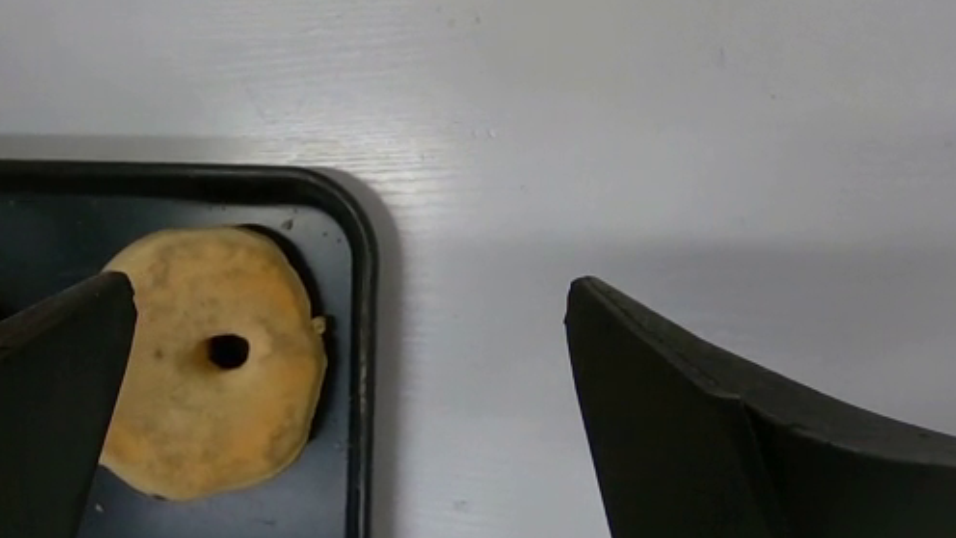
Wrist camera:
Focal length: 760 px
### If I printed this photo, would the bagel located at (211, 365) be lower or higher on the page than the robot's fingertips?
lower

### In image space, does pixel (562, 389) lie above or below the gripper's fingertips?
below

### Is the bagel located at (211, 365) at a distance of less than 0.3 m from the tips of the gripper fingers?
yes

